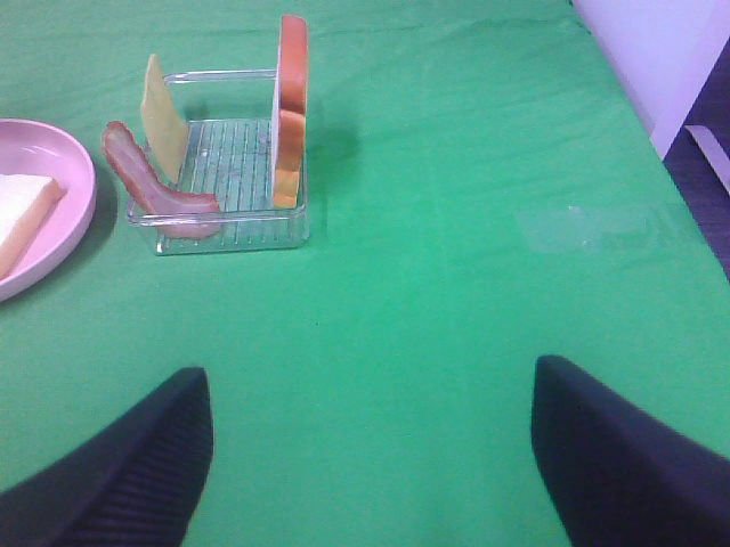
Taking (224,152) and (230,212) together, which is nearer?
(230,212)

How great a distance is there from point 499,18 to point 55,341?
1.958ft

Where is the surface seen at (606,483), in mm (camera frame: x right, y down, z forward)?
(38, 36, 90)

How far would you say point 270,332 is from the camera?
0.414 meters

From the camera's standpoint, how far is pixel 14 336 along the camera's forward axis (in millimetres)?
411

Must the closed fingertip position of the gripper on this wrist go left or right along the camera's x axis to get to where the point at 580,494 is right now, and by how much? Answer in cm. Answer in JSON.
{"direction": "right", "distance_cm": 3.7}

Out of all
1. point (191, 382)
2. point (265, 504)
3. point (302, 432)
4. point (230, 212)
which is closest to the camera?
point (191, 382)

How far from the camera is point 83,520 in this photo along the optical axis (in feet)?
0.223

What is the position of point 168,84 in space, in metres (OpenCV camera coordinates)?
(-0.187, -0.160, 0.545)

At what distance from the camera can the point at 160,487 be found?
9.3 centimetres

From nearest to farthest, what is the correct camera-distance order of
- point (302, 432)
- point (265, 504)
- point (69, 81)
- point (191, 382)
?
1. point (191, 382)
2. point (265, 504)
3. point (302, 432)
4. point (69, 81)

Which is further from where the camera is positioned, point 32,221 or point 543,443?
point 32,221

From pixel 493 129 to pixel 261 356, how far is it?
0.324 metres

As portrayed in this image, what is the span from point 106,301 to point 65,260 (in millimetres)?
58

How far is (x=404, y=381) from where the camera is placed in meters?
0.389

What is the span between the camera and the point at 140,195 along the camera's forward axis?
17.32 inches

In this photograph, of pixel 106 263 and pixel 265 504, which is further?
pixel 106 263

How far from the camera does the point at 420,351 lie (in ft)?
1.326

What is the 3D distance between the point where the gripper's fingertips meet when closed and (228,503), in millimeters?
260

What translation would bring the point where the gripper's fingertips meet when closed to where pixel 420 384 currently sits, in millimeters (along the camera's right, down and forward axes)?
(37, 58, 268)

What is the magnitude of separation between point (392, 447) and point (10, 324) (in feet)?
0.946

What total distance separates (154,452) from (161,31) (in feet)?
2.250

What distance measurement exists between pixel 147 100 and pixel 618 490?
47.4 cm

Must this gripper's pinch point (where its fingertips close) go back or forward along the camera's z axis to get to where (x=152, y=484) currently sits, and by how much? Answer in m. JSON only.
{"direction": "back", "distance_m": 0.031}

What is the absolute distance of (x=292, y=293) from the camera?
1.433ft

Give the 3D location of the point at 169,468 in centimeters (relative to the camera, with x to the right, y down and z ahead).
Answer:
(-3.3, 3.6, 9.6)

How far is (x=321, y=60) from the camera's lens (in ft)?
2.104
